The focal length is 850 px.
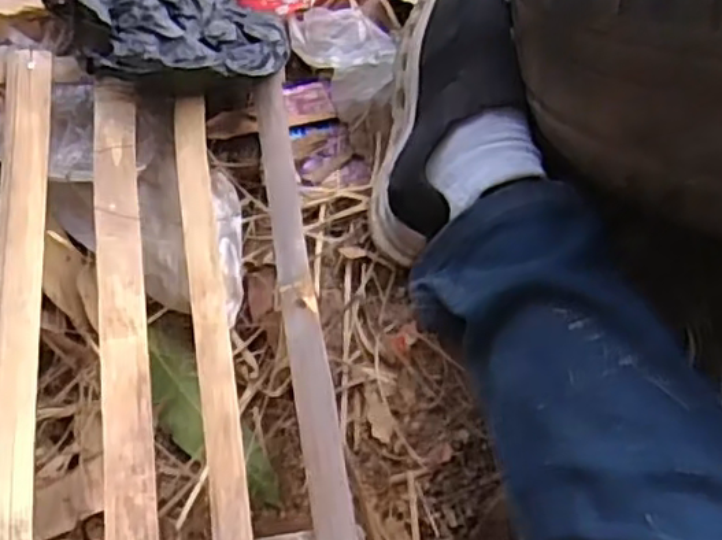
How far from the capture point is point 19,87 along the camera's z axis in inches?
27.71

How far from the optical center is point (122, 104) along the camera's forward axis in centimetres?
71.1

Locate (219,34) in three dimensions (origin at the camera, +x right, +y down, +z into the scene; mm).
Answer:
(-129, -215, 767)

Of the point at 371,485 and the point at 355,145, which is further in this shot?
the point at 355,145

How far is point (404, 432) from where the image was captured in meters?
0.66

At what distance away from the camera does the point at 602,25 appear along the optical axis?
0.56 metres

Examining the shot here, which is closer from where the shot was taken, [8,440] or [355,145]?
[8,440]

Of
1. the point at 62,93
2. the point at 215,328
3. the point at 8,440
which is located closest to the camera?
the point at 8,440

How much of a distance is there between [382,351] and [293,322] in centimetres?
8.5

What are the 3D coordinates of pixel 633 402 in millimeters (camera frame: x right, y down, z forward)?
(165, 80, 544)

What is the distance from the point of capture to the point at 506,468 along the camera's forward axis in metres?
0.58

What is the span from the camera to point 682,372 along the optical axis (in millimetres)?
567

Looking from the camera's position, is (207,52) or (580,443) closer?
(580,443)

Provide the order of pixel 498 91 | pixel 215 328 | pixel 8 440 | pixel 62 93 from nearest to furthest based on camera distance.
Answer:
pixel 8 440 → pixel 215 328 → pixel 498 91 → pixel 62 93

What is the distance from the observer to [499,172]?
0.66 meters

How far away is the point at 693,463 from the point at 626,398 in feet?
0.18

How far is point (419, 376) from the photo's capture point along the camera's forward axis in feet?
2.22

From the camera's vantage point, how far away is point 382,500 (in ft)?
2.08

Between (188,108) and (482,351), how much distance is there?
0.32 meters

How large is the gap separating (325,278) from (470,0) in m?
0.27

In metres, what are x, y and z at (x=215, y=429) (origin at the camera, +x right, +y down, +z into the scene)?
(-0.098, 0.107, 0.571)

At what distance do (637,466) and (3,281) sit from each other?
43.6 cm

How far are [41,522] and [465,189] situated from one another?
391mm
